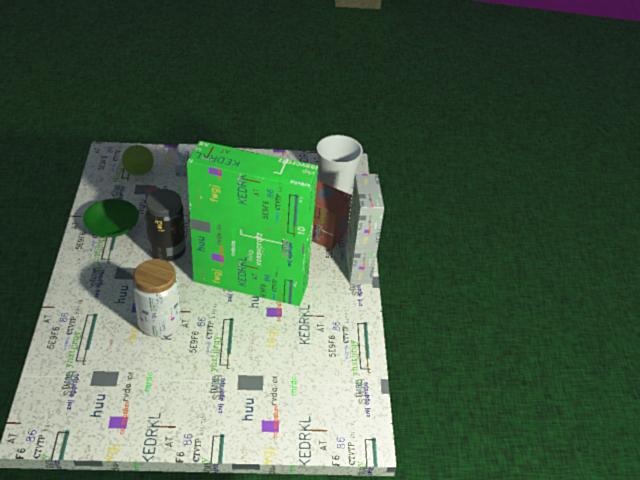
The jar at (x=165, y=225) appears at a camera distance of 143 centimetres.
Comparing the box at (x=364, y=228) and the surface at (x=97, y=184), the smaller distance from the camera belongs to the box at (x=364, y=228).
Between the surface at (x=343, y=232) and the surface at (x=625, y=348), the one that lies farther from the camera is the surface at (x=625, y=348).
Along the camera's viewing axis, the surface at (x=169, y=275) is 131 centimetres out.
